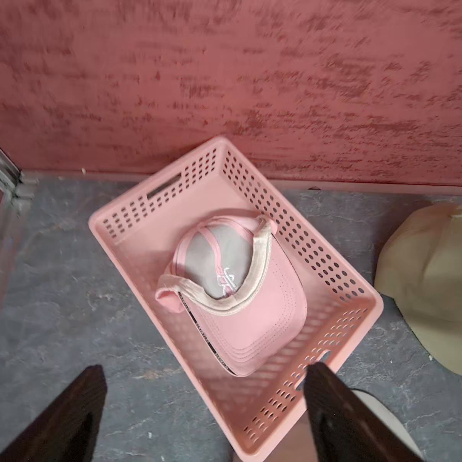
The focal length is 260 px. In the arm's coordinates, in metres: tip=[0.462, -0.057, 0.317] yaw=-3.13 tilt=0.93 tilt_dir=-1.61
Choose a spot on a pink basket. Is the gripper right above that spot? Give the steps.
Pink basket: pixel (375, 304)
Going straight down, the gripper lands at: (191, 370)
Gap right in the picture ≈ 0.240 m
Gap up in the picture ≈ 0.071 m
Picture right, in the arm's axes = (cos(yaw), sin(yaw)) = (cos(-3.13), sin(-3.13)) = (-1.000, -0.012)
Picture up, in the arm's axes = (-sin(yaw), cos(yaw)) = (0.012, -1.000)
Move = gap right × picture right + gap up × picture up = 0.240 × (-1.000, -0.012) + 0.071 × (0.012, -1.000) = (-0.239, -0.074) m
Target = tip + move = (0.462, -0.057) + (-0.239, -0.074) = (0.223, -0.131) m
Length of the move = √((-0.239)² + (-0.074)²) = 0.250 m
Lined up (within 0.02 m)? 0.250 ≥ 0.02, so no
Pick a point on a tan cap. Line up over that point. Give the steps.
Tan cap: pixel (438, 287)
Going straight down, the gripper lands at: (191, 370)
Gap right in the picture ≈ 0.358 m
Gap up in the picture ≈ 0.099 m
Picture right, in the arm's axes = (cos(yaw), sin(yaw)) = (cos(-3.13), sin(-3.13)) = (-1.000, -0.012)
Picture up, in the arm's axes = (-sin(yaw), cos(yaw)) = (0.012, -1.000)
Move = gap right × picture right + gap up × picture up = 0.358 × (-1.000, -0.012) + 0.099 × (0.012, -1.000) = (-0.357, -0.103) m
Target = tip + move = (0.462, -0.057) + (-0.357, -0.103) = (0.105, -0.160) m
Length of the move = √((-0.357)² + (-0.103)²) = 0.372 m
Lined up already (within 0.02 m)? 0.372 ≥ 0.02, so no
